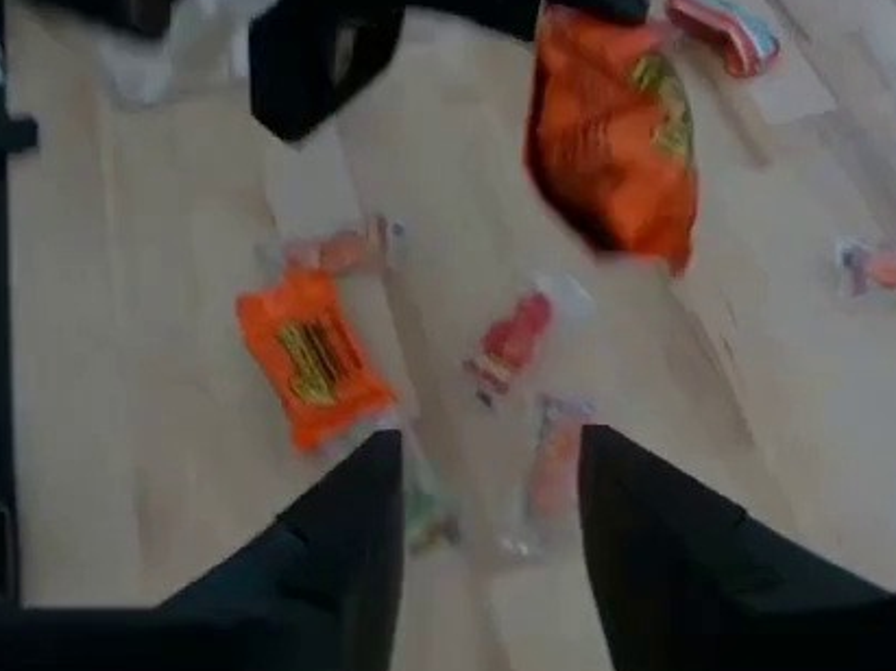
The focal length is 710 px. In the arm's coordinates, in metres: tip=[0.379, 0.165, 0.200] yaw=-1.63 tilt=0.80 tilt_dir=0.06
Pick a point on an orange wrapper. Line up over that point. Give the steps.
Orange wrapper: at (607, 155)
Where the gripper would land: (498, 586)
Offset right in the picture: about 0.029 m
Offset up in the picture: about 0.067 m
Picture right, in the arm's axes = (cos(yaw), sin(yaw)) = (cos(-1.63), sin(-1.63)) = (-0.059, -0.998)
Picture up, in the arm's axes = (-sin(yaw), cos(yaw)) = (0.998, -0.059)
Move = offset right * picture right + offset up * picture up = 0.029 * (-0.059, -0.998) + 0.067 * (0.998, -0.059) = (0.065, -0.033) m
New position = tip + move = (0.379, 0.165) + (0.065, -0.033) = (0.444, 0.132) m
Length of the move = sqrt(0.065^2 + (-0.033)^2) = 0.073 m
Already lined up (within 0.02 m)? 0.073 >= 0.02, so no
